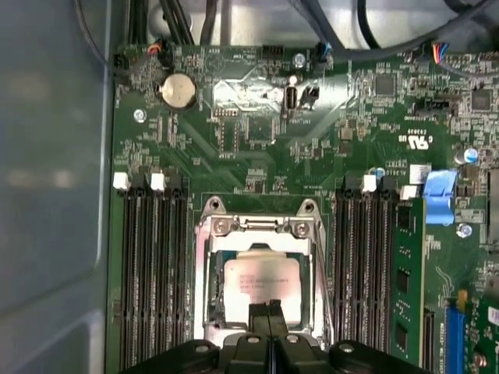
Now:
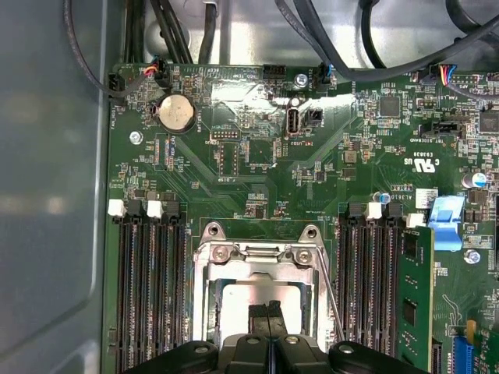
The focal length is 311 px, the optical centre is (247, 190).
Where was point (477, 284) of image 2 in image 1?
[469, 256]
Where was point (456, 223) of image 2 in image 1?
[448, 197]
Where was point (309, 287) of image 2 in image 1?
[307, 258]
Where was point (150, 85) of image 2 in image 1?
[154, 65]
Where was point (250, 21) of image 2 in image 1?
[250, 4]
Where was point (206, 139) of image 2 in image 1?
[207, 116]
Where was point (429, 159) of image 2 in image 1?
[422, 136]
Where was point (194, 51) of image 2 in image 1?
[196, 34]
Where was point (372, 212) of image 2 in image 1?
[367, 184]
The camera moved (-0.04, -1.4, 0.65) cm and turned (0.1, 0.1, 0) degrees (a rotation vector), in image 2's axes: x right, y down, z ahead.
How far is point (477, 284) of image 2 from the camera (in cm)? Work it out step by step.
Match in image 1: (469, 256)
Lens distortion: small
Corrected for the turn = (469, 256) rotated by (-0.1, -0.1, 0) degrees = (468, 256)
Parallax in y = 256 - 284 = -28 px
Pixels from centre = 256 - 190 = 66 px
Depth = (focal length · move down - pixels from centre · move ahead) / parallax = (311 · (-1.4) - 66 · 0.65) / (-28) = (-435.4 - 42.9) / (-28) = -478.3 / (-28) = 17.1 cm
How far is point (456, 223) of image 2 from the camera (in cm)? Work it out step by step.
Match in image 1: (448, 197)
Lens distortion: small
Corrected for the turn = (448, 197) rotated by (-0.1, -0.1, 0) degrees = (447, 198)
Parallax in y = 198 - 223 = -25 px
Pixels from centre = 198 - 190 = 8 px
Depth = (focal length · move down - pixels from centre · move ahead) / parallax = (311 · (-1.4) - 8 · 0.65) / (-25) = (-435.4 - 5.2) / (-25) = -440.6 / (-25) = 17.6 cm
